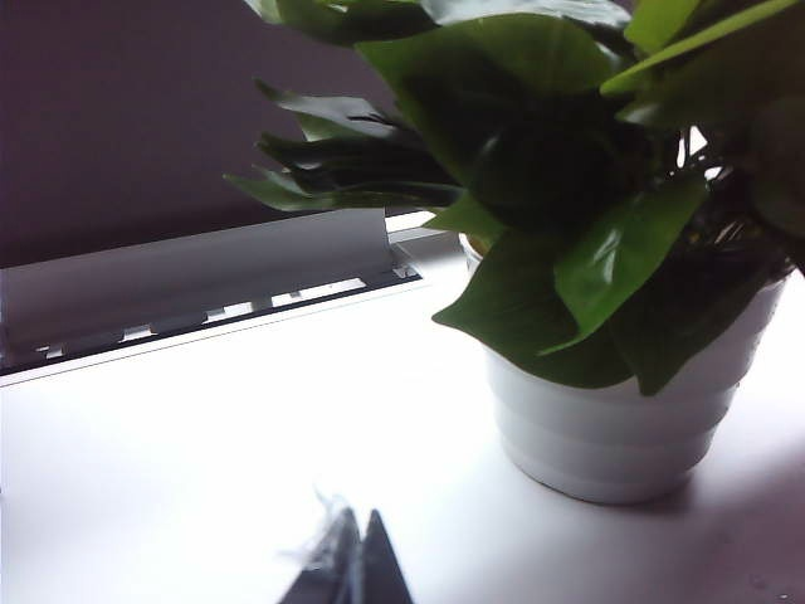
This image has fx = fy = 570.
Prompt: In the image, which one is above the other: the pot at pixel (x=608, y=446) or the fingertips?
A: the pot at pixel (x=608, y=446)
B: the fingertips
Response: A: the pot at pixel (x=608, y=446)

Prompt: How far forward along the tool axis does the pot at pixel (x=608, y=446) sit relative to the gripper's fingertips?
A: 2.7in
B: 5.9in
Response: B: 5.9in

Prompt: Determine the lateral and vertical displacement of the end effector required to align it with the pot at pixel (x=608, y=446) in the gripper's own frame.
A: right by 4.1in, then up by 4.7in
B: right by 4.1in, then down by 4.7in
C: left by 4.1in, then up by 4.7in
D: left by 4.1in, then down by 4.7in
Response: B: right by 4.1in, then down by 4.7in

